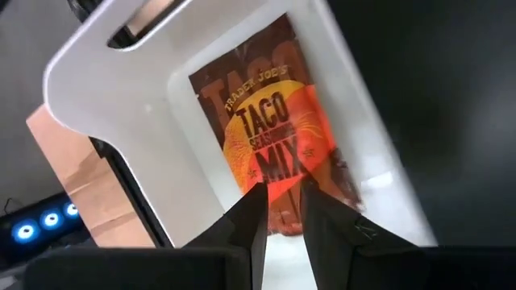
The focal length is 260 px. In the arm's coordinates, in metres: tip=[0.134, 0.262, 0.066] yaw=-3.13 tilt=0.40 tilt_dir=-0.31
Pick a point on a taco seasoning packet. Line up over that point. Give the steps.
Taco seasoning packet: pixel (278, 145)
Spot straight below the gripper: (312, 157)
Offset right in the picture ≈ -0.023 m
Offset up in the picture ≈ 0.006 m
Picture right, in the arm's axes = (cos(yaw), sin(yaw)) = (cos(-3.13), sin(-3.13)) = (-1.000, -0.012)
Picture up, in the arm's axes = (-sin(yaw), cos(yaw)) = (0.012, -1.000)
Move = offset right × picture right + offset up × picture up = -0.023 × (-1.000, -0.012) + 0.006 × (0.012, -1.000) = (0.023, -0.006) m
Target = tip + move = (0.134, 0.262) + (0.023, -0.006) = (0.157, 0.256) m
Distance to move = √(0.023² + (-0.006)²) = 0.024 m
Lined up before moving (within 0.02 m)? 0.024 ≥ 0.02, so no
